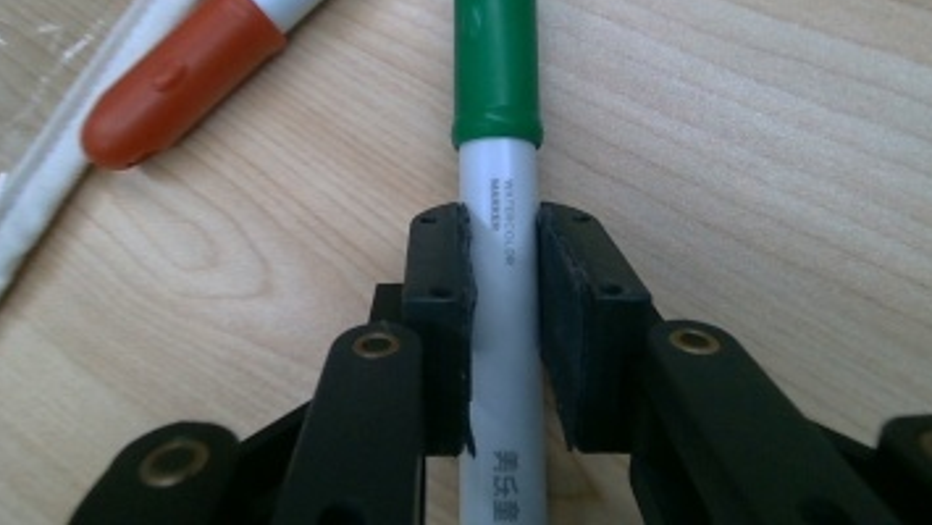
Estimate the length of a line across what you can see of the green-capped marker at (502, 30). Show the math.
Actual size ≈ 1.4 cm
Opposite edges: (454, 32), (536, 29)
Apparent size = √((536 - 454)² + (32 - 29)²) = 82 px
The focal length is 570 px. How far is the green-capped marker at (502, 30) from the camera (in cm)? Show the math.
Distance = focal length · actual size / apparent size = 570 · 1.4 / 82 = 9.7 cm
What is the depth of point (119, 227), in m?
0.125
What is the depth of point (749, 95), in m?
0.115
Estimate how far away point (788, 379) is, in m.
0.106
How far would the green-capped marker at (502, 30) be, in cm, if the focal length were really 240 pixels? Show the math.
Distance = focal length · actual size / apparent size = 240 · 1.4 / 82 = 4.1 cm
